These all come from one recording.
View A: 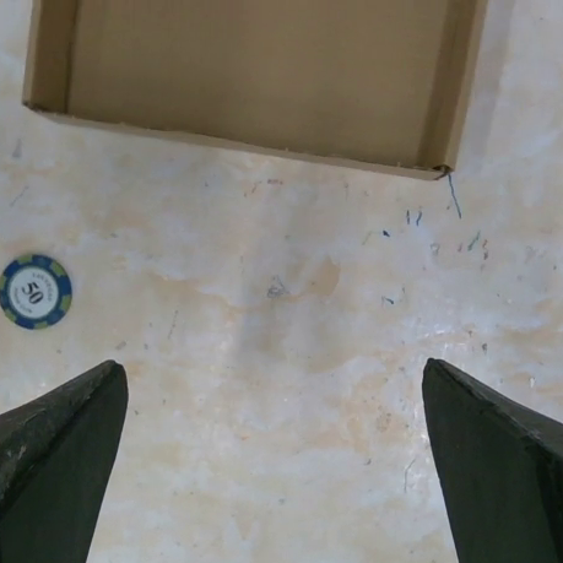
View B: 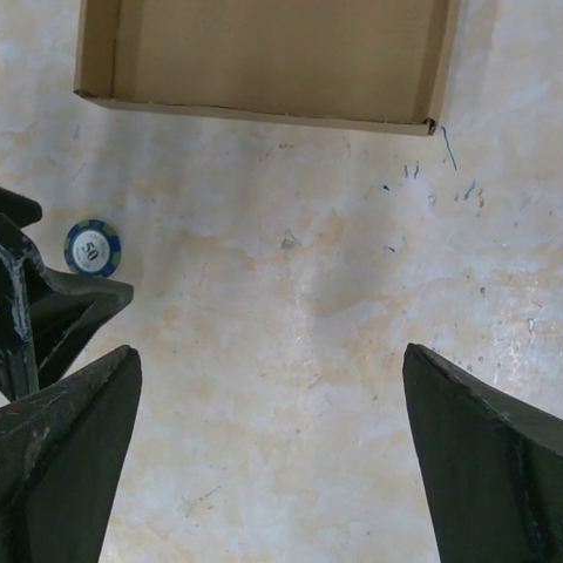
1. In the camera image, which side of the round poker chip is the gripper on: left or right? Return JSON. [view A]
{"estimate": "right"}
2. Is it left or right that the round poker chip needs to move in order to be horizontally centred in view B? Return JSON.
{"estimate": "right"}
